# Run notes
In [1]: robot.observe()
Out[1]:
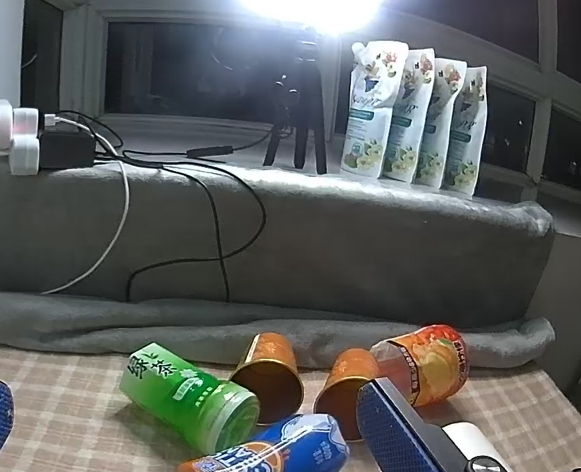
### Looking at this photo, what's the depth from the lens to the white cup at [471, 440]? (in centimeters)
I'd estimate 28.8cm.

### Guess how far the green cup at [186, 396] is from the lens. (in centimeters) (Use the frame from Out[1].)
The depth is 30.6cm.

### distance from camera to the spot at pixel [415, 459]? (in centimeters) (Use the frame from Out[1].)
Approximately 8.0cm.

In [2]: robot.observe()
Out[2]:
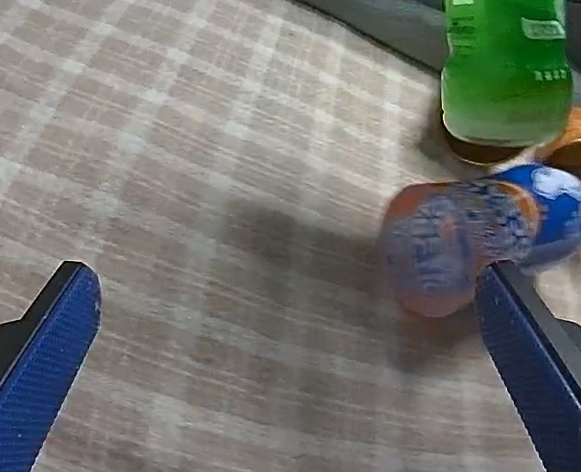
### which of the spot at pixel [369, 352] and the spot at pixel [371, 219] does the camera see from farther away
The spot at pixel [371, 219], I'd say.

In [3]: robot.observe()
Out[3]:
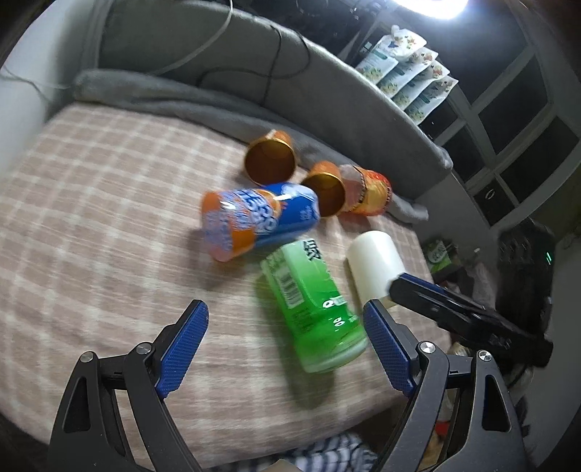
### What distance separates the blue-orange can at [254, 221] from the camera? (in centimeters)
19.1cm.

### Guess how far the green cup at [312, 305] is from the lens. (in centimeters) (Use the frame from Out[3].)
18.0cm or so.

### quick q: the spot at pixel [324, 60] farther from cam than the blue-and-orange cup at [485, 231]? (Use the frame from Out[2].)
yes

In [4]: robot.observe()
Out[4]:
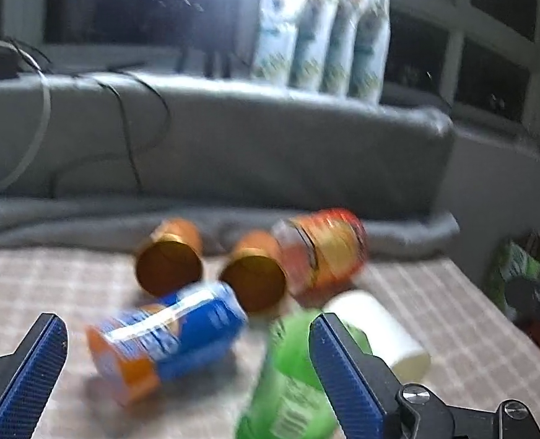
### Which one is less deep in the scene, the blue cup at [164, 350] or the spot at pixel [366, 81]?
Pretty sure it's the blue cup at [164, 350].

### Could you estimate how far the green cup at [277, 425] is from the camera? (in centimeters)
19.2cm.

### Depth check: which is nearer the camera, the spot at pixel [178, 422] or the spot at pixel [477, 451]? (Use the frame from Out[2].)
The spot at pixel [178, 422], it seems.

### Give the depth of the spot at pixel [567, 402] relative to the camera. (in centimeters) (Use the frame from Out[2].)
The camera is 7.5cm from the spot at pixel [567, 402].

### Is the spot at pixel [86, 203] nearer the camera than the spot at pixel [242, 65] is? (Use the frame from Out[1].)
yes

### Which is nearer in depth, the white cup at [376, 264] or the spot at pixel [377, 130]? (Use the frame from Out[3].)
The white cup at [376, 264] is in front.

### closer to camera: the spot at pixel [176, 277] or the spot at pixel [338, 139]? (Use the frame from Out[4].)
It's the spot at pixel [176, 277].

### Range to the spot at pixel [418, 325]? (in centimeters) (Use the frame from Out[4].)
Close to 42.0cm.

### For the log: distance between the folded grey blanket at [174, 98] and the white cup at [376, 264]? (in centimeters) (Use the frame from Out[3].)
About 38.3cm, straight-line.

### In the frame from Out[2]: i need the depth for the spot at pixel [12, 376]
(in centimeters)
Roughly 7.9cm from the viewpoint.

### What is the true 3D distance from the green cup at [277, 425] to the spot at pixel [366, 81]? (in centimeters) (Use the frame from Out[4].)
approx 64.1cm

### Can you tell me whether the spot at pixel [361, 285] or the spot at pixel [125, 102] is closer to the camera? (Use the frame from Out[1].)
the spot at pixel [361, 285]

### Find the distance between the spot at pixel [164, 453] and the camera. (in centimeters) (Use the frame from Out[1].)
Maybe 30.4cm.

